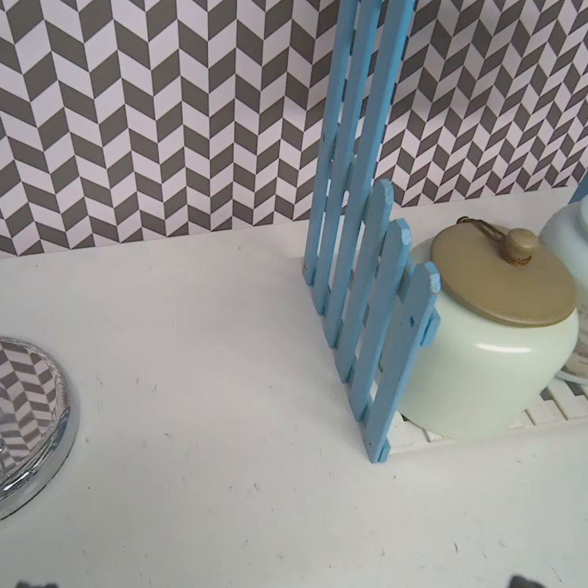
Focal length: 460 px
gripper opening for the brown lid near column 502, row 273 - 6.1 cm
